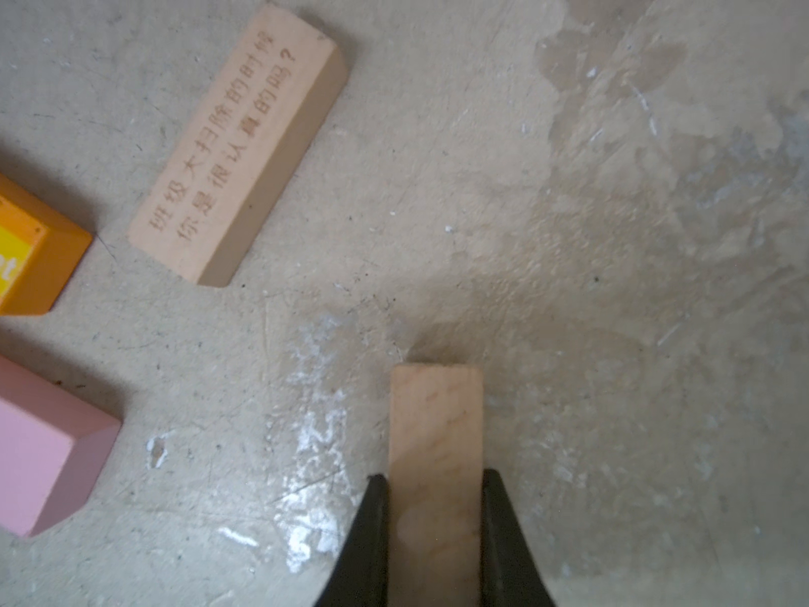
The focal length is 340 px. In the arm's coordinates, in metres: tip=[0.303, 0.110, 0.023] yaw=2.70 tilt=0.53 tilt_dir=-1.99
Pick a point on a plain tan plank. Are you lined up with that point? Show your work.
Plain tan plank: at (438, 395)
Spot straight below the gripper: (421, 497)
Gap right in the picture ≈ 0.005 m
Gap up in the picture ≈ 0.027 m
Picture right, in the arm's axes = (cos(yaw), sin(yaw)) = (cos(2.70), sin(2.70)) = (-0.904, 0.427)
Picture up, in the arm's axes = (-sin(yaw), cos(yaw)) = (-0.427, -0.904)
Move = gap right × picture right + gap up × picture up = 0.005 × (-0.904, 0.427) + 0.027 × (-0.427, -0.904) = (-0.016, -0.022) m
Target = tip + move = (0.303, 0.110) + (-0.016, -0.022) = (0.287, 0.088) m
Distance to move = √((-0.016)² + (-0.022)²) = 0.027 m
Lined up (within 0.02 m)? 0.027 ≥ 0.02, so no
